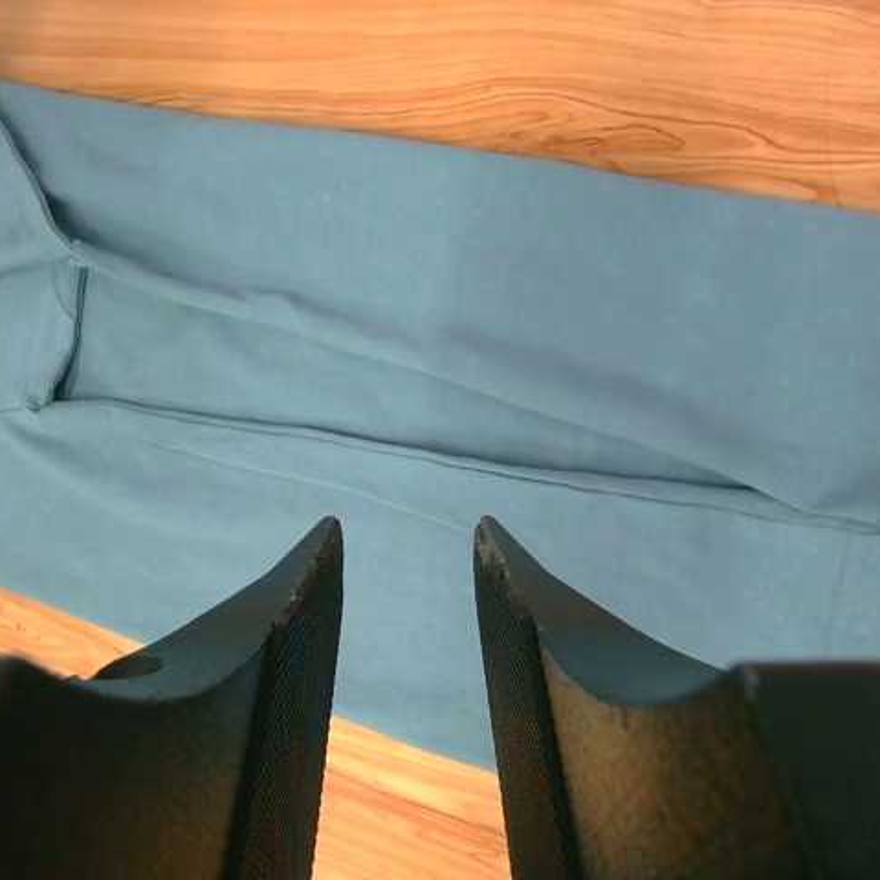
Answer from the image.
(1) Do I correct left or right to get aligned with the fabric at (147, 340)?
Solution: Left.
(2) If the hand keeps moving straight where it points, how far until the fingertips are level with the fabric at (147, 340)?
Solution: 19.1 cm.
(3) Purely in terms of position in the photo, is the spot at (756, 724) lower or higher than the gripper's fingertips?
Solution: Lower.
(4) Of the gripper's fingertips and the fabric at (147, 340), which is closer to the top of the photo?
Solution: The fabric at (147, 340).
